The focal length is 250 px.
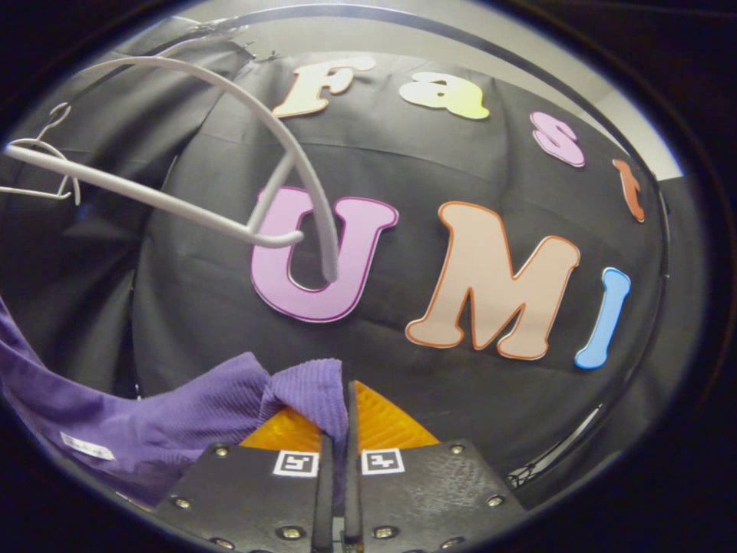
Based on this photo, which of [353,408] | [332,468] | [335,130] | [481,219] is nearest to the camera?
[332,468]

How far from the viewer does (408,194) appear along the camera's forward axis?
0.439 meters

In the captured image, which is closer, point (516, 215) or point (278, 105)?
point (516, 215)

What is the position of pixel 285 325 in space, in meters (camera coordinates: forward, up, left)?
(0.451, -0.109, 0.160)

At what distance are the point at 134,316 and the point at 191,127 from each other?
63.3 centimetres

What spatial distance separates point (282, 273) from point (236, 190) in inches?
10.35

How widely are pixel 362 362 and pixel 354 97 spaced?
0.717 m

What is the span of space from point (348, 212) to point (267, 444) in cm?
43.9

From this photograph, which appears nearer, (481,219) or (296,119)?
(481,219)

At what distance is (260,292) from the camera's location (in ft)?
1.513

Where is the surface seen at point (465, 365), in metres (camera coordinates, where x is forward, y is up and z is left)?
(0.426, -0.192, -0.194)

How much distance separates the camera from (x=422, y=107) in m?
0.466

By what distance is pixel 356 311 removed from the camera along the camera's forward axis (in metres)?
0.446

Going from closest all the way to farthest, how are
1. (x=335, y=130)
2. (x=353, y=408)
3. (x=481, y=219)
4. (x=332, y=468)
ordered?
(x=332, y=468) → (x=353, y=408) → (x=481, y=219) → (x=335, y=130)

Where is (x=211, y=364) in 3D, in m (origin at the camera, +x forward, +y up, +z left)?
(0.428, -0.222, 0.341)

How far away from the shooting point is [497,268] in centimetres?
41.4

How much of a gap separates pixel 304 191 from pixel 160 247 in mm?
420

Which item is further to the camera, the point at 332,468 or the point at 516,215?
the point at 516,215

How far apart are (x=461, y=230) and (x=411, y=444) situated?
405mm

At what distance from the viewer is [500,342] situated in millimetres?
431

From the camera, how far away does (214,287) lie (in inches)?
17.99

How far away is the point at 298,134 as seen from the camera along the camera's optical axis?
1.574 feet

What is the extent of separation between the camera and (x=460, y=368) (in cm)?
42.4
